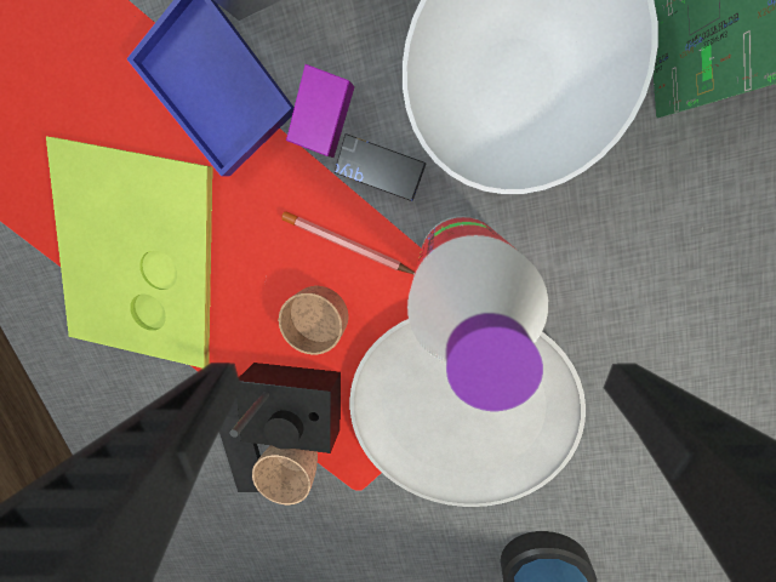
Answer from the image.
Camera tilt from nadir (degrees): 18
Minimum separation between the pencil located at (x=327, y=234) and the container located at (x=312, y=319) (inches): 1.6
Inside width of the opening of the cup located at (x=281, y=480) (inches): 2.1
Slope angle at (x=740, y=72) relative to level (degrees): 90
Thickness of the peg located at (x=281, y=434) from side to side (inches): 1.3
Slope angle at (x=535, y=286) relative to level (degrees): 63
